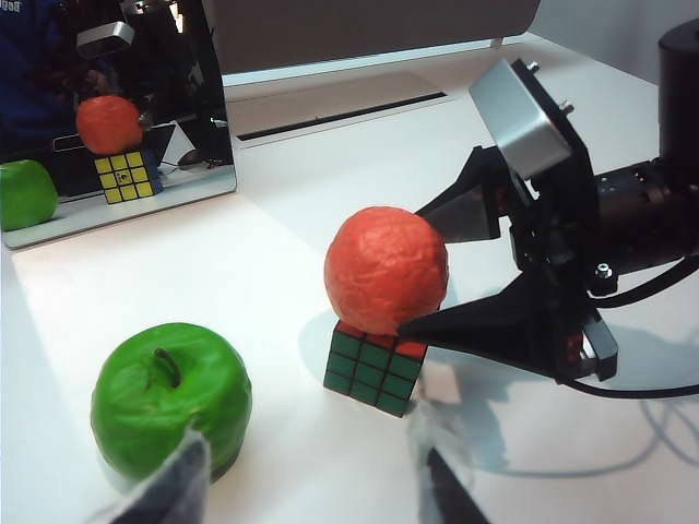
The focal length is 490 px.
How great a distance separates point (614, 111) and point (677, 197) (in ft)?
2.304

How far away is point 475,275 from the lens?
1.489 ft

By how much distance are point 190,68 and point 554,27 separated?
104.4cm

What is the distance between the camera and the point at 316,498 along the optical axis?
280 mm

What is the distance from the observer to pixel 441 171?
592 millimetres

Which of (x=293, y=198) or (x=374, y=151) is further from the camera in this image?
(x=374, y=151)

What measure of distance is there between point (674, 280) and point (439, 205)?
135 mm

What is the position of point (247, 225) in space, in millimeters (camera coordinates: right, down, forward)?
(-102, -35, 455)

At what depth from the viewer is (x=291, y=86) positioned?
0.710m

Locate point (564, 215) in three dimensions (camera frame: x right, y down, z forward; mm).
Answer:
(103, -24, 249)

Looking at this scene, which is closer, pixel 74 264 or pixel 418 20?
pixel 74 264

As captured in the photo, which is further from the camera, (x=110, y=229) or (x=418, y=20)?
(x=418, y=20)

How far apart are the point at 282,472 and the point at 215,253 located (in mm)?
199

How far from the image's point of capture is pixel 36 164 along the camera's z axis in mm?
373

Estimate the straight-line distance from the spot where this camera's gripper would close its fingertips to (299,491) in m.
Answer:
0.209

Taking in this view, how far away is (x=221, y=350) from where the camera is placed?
0.261m

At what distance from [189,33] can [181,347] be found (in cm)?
28.6

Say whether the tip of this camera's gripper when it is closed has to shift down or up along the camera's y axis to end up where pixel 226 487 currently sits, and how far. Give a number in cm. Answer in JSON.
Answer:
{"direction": "down", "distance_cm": 8.6}

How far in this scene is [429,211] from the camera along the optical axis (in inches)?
12.39

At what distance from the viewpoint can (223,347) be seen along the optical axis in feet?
0.862

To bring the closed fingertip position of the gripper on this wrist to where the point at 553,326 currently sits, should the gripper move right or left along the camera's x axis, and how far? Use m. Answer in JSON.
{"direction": "right", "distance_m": 0.099}

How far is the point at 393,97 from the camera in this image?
74.2cm

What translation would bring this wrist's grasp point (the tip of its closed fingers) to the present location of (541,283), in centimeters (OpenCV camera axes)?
(9.3, -2.9, 13.3)

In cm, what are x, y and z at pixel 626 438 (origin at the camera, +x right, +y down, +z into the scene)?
(18.5, 12.1, 34.5)

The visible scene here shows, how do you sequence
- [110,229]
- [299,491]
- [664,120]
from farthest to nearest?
[110,229]
[299,491]
[664,120]

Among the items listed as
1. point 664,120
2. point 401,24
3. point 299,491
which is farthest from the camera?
point 401,24

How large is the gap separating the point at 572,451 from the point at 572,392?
2.00 inches
